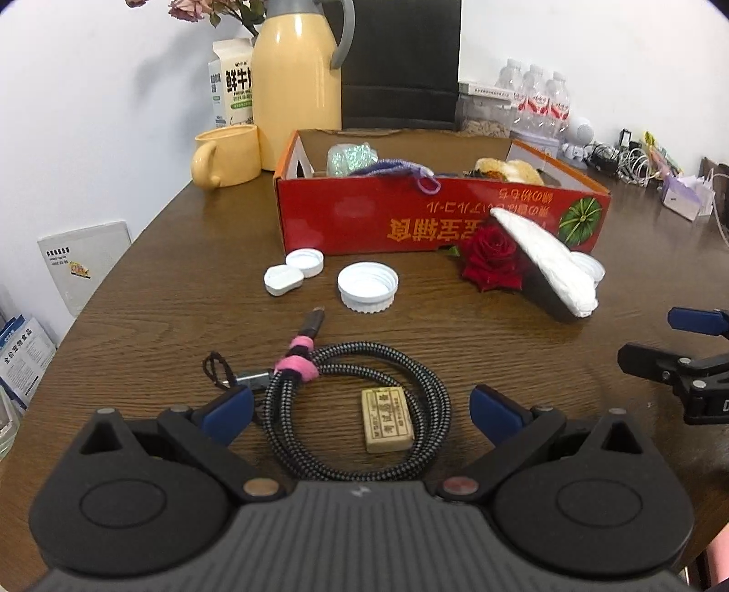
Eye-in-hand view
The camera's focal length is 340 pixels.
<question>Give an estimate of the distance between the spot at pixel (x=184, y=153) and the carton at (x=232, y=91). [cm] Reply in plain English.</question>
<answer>Looks like 29.6 centimetres.</answer>
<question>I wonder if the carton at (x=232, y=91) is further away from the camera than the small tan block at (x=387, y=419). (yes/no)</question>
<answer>Yes</answer>
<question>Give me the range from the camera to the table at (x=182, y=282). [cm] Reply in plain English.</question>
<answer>The table at (x=182, y=282) sits about 26.1 centimetres away.</answer>
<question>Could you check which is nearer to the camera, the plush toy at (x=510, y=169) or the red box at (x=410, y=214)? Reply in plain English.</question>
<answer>The red box, it seems.</answer>
